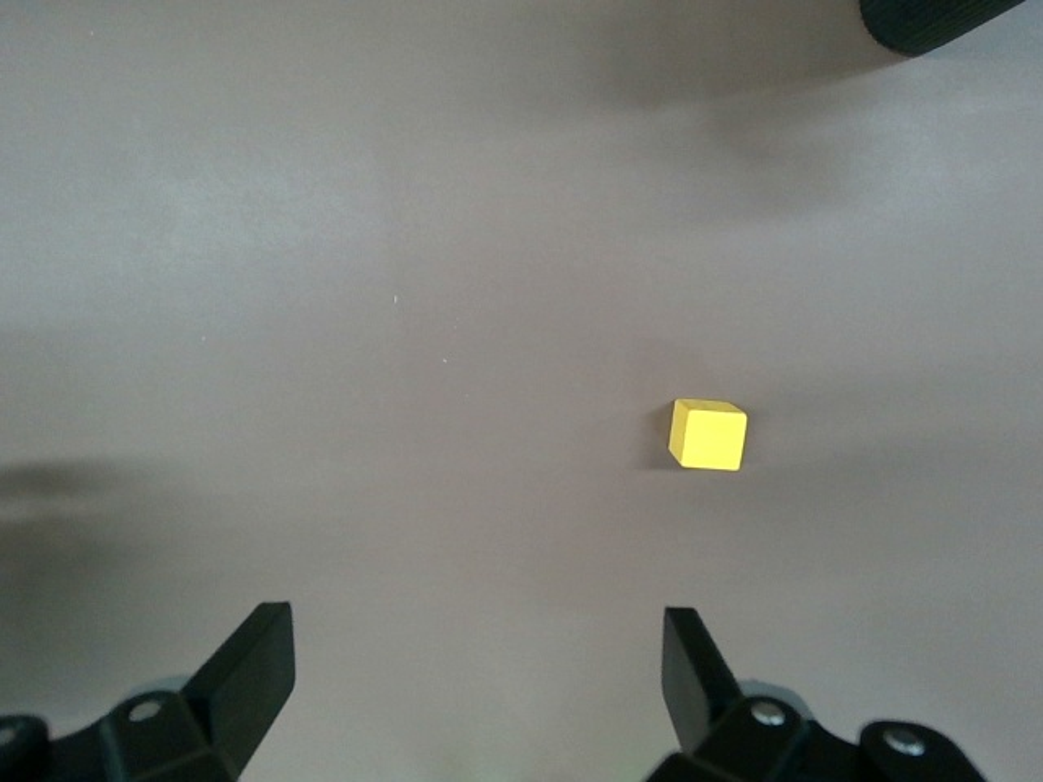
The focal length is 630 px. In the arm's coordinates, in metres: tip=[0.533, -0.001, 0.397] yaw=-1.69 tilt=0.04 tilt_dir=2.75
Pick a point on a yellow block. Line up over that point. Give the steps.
Yellow block: pixel (708, 430)
Spot straight below the gripper: (514, 389)
Offset right in the picture ≈ 0.159 m
Offset up in the picture ≈ -0.029 m
Picture right, in the arm's axes = (cos(yaw), sin(yaw)) = (cos(-1.69), sin(-1.69)) = (-0.119, -0.993)
Picture up, in the arm's axes = (-sin(yaw), cos(yaw)) = (0.993, -0.119)
Move = offset right × picture right + offset up × picture up = 0.159 × (-0.119, -0.993) + (-0.029) × (0.993, -0.119) = (-0.048, -0.154) m
Goal = tip + move = (0.533, -0.001) + (-0.048, -0.154) = (0.485, -0.155) m
Length of the move = √((-0.048)² + (-0.154)²) = 0.161 m
Lined up before the move (within 0.02 m)? 0.161 ≥ 0.02, so no
